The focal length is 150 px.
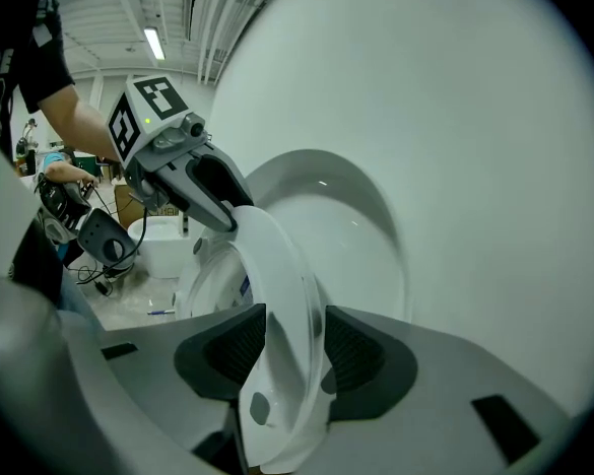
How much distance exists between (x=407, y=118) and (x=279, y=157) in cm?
14.9

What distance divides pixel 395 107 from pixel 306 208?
0.15 meters

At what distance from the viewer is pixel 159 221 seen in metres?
0.97

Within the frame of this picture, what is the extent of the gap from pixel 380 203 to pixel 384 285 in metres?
0.07

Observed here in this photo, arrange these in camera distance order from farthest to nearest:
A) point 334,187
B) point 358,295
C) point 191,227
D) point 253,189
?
1. point 191,227
2. point 253,189
3. point 334,187
4. point 358,295

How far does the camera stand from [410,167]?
0.10m

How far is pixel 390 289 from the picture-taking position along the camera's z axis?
11.0 cm

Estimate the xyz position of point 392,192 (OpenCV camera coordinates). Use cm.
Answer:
(8.3, -3.9, 11.8)

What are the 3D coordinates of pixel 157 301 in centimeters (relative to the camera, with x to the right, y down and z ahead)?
(-94.7, 45.1, 79.3)

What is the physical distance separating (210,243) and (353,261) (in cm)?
18.3

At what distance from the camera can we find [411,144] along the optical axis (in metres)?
0.10

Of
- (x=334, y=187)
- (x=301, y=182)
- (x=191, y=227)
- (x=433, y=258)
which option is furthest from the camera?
(x=191, y=227)

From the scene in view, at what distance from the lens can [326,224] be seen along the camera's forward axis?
159mm

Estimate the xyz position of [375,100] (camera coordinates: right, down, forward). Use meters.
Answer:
(0.087, -0.149, 0.123)

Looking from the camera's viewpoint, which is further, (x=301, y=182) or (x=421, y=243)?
(x=301, y=182)

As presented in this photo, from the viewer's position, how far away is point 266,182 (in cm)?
22.4

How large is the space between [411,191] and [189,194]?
0.20 meters

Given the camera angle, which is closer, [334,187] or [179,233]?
[334,187]

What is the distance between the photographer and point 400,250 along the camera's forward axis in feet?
0.35

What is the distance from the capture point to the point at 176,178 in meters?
0.12

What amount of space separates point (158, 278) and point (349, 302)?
139.9 cm

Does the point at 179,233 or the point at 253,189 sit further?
the point at 179,233

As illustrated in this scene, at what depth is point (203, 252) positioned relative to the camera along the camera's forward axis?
0.21 meters
